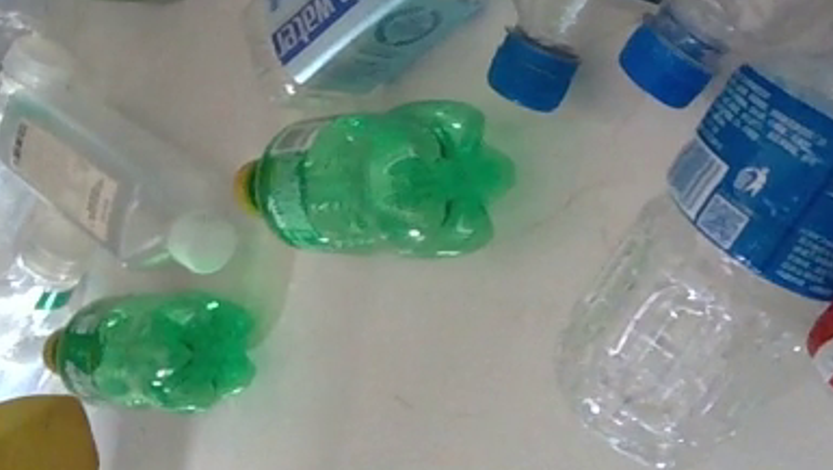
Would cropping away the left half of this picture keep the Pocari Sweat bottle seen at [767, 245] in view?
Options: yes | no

yes

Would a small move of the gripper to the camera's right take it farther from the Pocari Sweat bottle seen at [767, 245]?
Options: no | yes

no

